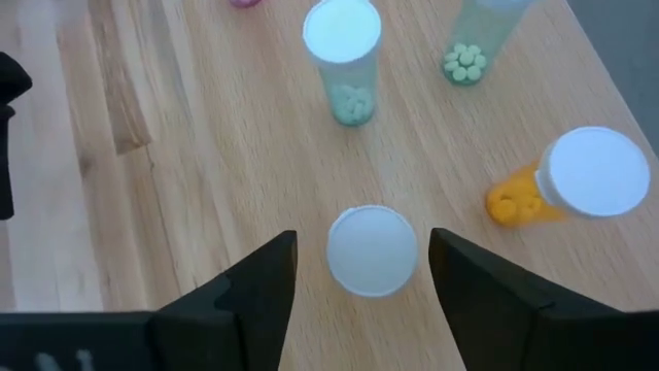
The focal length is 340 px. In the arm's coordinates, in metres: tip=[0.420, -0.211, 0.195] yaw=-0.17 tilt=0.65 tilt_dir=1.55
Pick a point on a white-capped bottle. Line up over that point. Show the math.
White-capped bottle: at (371, 250)
Where the gripper would land: (365, 243)
Gap right in the image ≈ 0.002 m
Gap up in the image ≈ -0.004 m
Image right, in the arm's axes = (cos(yaw), sin(yaw)) = (cos(-0.17), sin(-0.17)) = (0.986, -0.169)
Image up, in the arm's axes = (-sin(yaw), cos(yaw)) = (0.169, 0.986)
Move = gap right * image right + gap up * image up = 0.002 * (0.986, -0.169) + (-0.004) * (0.169, 0.986) = (0.001, -0.004) m
Target = tip + move = (0.420, -0.211) + (0.001, -0.004) = (0.421, -0.215) m
Length of the move = sqrt(0.001^2 + (-0.004)^2) = 0.004 m
Already lined up (within 0.02 m)? 0.004 < 0.02, so yes
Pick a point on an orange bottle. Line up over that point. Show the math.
Orange bottle: at (577, 182)
Where the gripper would land: (365, 243)
Gap right in the image ≈ 0.060 m
Gap up in the image ≈ 0.014 m
Image right, in the arm's axes = (cos(yaw), sin(yaw)) = (cos(-0.17), sin(-0.17)) = (0.986, -0.169)
Image up, in the arm's axes = (-sin(yaw), cos(yaw)) = (0.169, 0.986)
Move = gap right * image right + gap up * image up = 0.060 * (0.986, -0.169) + 0.014 * (0.169, 0.986) = (0.062, 0.004) m
Target = tip + move = (0.420, -0.211) + (0.062, 0.004) = (0.482, -0.207) m
Length of the move = sqrt(0.062^2 + 0.004^2) = 0.062 m
Already lined up (within 0.02 m)? 0.062 >= 0.02, so no
